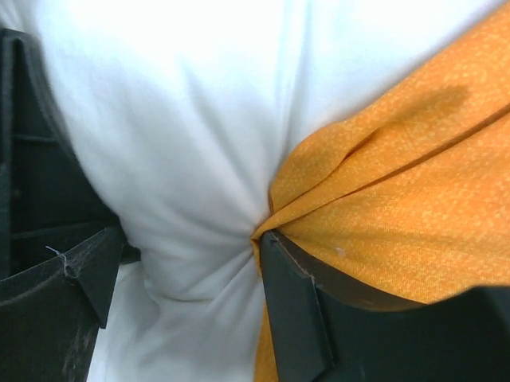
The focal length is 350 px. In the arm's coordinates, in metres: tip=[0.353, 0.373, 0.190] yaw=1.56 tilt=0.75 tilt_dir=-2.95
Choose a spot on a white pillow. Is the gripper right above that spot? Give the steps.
White pillow: pixel (197, 83)
Spot straight below the gripper: (187, 235)
Offset right in the image ≈ 0.009 m
Offset up in the image ≈ 0.058 m
Image right, in the arm's axes = (cos(yaw), sin(yaw)) = (cos(1.56), sin(1.56)) = (0.011, 1.000)
Image up, in the arm's axes = (-sin(yaw), cos(yaw)) = (-1.000, 0.011)
Move = offset right · image right + offset up · image up = 0.009 · (0.011, 1.000) + 0.058 · (-1.000, 0.011) = (-0.058, 0.010) m
Target = tip + move = (0.353, 0.373) + (-0.058, 0.010) = (0.295, 0.383) m
Length of the move = √((-0.058)² + 0.010²) = 0.059 m
Lined up (within 0.02 m)? 0.059 ≥ 0.02, so no
